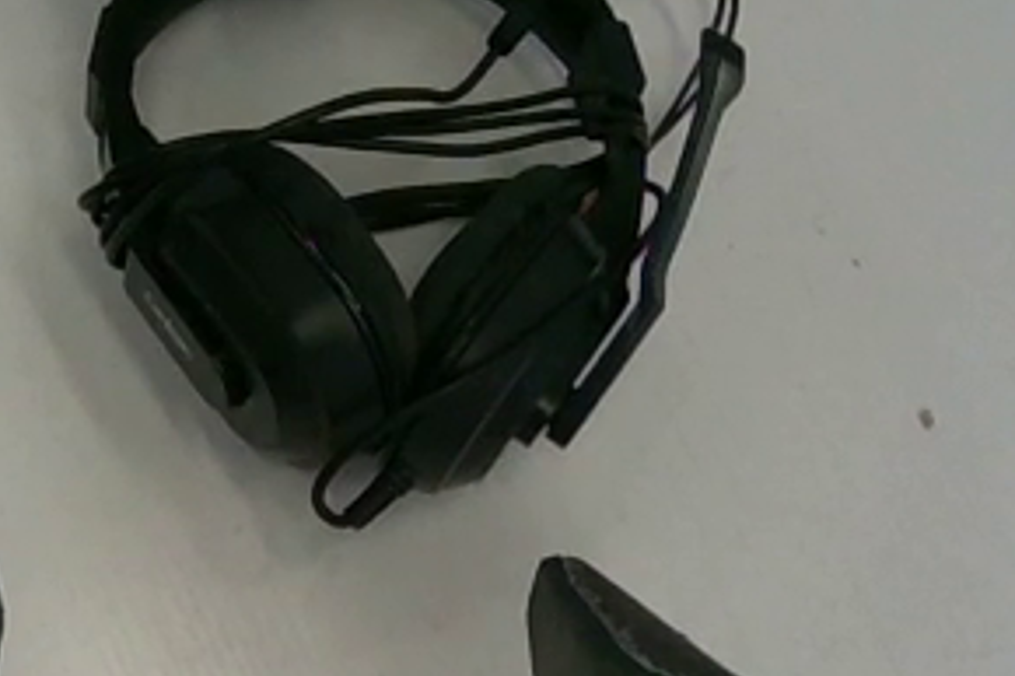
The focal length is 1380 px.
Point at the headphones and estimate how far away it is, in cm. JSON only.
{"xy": [260, 274], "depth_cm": 33.6}
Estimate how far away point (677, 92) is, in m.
0.451
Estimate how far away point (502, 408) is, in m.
0.349
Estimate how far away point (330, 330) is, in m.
0.334
